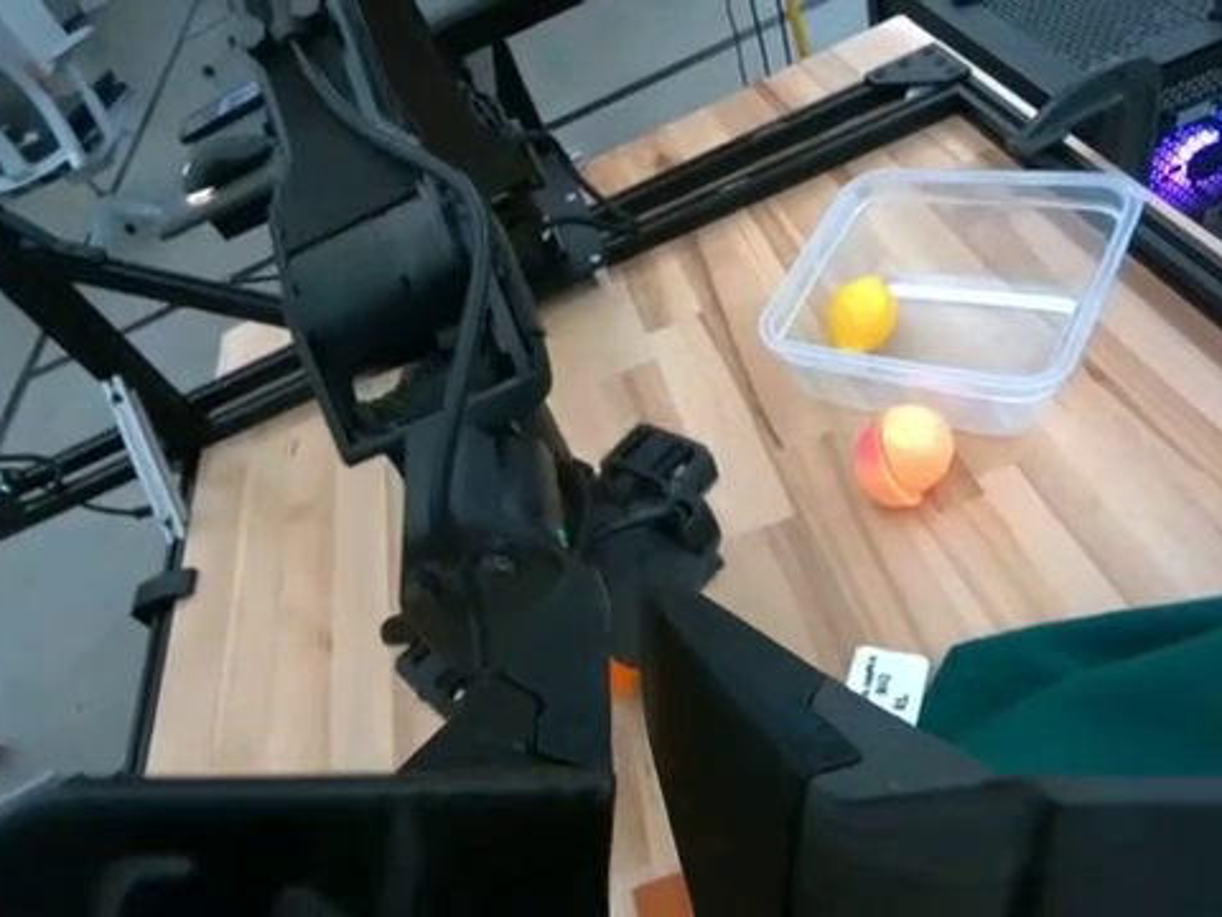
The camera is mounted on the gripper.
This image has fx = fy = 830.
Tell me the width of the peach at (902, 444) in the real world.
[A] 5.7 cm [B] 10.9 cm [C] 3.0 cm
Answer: A
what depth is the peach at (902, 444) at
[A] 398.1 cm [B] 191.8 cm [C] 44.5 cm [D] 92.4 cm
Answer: C
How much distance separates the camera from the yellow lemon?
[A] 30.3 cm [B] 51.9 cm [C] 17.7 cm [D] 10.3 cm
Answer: B
